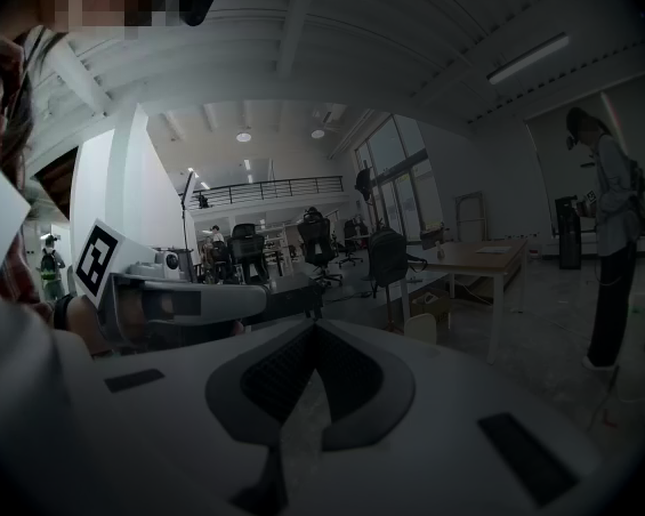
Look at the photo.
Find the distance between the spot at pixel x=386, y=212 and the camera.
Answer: That's 610 cm.
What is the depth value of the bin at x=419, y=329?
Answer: Estimated at 87 cm.
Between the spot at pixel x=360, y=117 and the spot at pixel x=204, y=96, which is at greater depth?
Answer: The spot at pixel x=360, y=117 is deeper.
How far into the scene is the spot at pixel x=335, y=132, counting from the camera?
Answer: Roughly 625 cm from the viewpoint.
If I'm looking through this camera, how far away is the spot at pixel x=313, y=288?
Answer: 103 cm, roughly.
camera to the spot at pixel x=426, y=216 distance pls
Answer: It's about 463 cm away.
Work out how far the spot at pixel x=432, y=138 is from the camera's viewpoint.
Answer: 328 cm.
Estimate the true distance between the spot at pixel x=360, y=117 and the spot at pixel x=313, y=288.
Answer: Close to 627 cm.
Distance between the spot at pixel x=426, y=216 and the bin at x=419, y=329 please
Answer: Roughly 484 cm.
